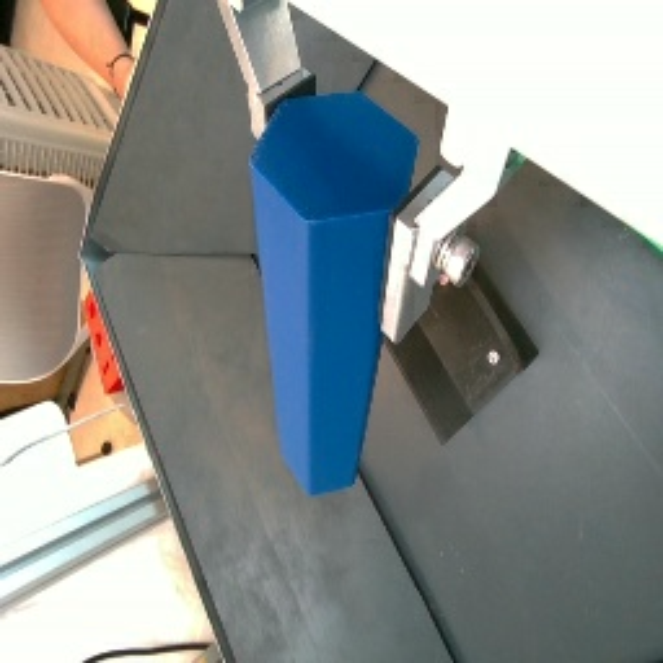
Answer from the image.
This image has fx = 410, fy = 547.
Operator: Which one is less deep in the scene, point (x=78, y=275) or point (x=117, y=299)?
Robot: point (x=117, y=299)
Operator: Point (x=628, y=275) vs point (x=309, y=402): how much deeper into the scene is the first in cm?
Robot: 16.7 cm
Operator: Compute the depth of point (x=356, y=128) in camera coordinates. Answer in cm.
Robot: 12.8 cm
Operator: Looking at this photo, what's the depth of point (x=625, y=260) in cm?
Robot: 32.9 cm
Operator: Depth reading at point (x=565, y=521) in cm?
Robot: 36.9 cm
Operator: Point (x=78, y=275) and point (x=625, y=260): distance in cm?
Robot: 99.5 cm
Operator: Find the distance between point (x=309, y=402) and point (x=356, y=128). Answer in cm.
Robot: 8.0 cm
